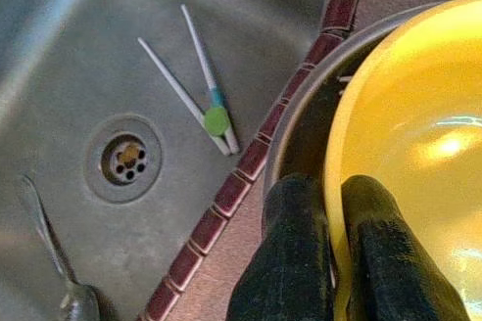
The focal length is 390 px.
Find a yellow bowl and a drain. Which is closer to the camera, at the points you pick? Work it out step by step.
Yellow bowl: at (474, 112), depth: about 13.7 cm
Drain: at (123, 160), depth: about 38.2 cm
Depths: 13.7 < 38.2
Answer: yellow bowl
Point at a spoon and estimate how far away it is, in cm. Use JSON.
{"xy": [77, 316], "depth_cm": 34.7}
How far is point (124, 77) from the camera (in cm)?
38.7
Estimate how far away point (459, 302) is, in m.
0.065
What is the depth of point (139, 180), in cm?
37.5
